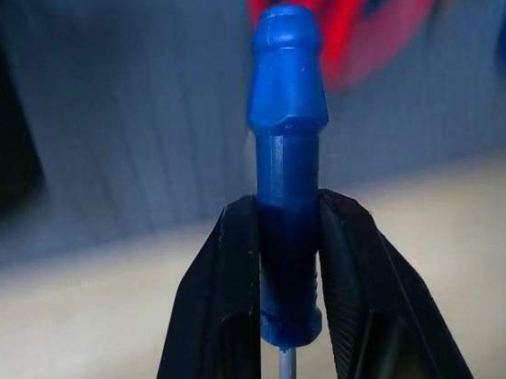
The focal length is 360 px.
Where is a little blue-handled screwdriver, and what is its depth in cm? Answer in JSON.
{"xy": [286, 190], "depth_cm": 8.8}
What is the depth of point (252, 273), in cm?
6.6
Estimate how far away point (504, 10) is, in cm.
26.6
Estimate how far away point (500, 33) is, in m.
0.278
